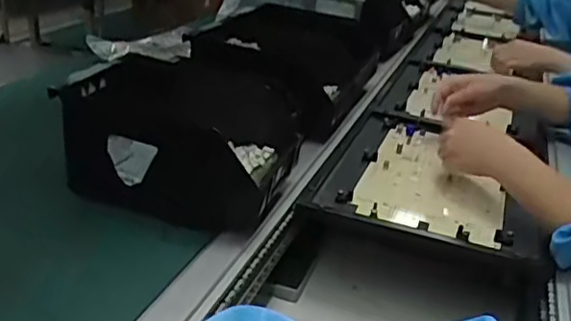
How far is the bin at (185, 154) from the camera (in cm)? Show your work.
Edge pixels: (48, 90), (298, 150)
Actual size ≈ 28.2 cm
Size in the image = √((298 - 48)² + (150 - 90)²) = 257 px
Focal length ≈ 610 px
Depth = focal length × actual size / size in the image = 610 × 28.2 / 257 = 66.9 cm
